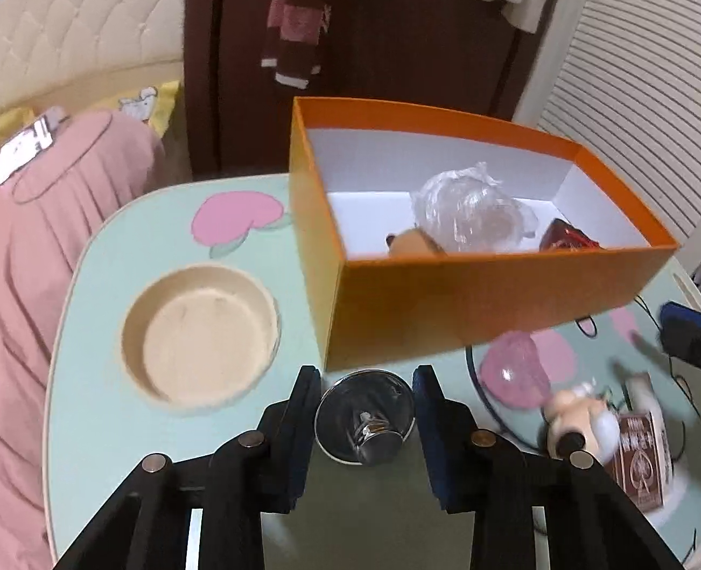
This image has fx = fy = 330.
What's the range from the camera to the pale green worktop at column 97, row 355 in cm?
Answer: Roughly 12.2 cm
Pixel column 148, row 235 is how far from the camera in cm?
Answer: Roughly 17.4 cm
How far is the orange cardboard box at column 474, row 295 from me, looking through this camera in cm?
Answer: Roughly 10.9 cm
i need the depth for pixel column 357, row 265
[cm]
Answer: Roughly 8.3 cm
The orange cardboard box at column 474, row 295 and pixel column 395, row 511: distance in cm?
Answer: Roughly 8.4 cm
What's nearer the camera in this picture, pixel column 447, row 73 or pixel column 395, row 511?
Answer: Pixel column 395, row 511
Quick one: depth of pixel column 329, row 288 in cm?
Answer: Roughly 9.9 cm
Quick one: depth of pixel column 532, row 427 in cm?
Answer: Roughly 12.7 cm
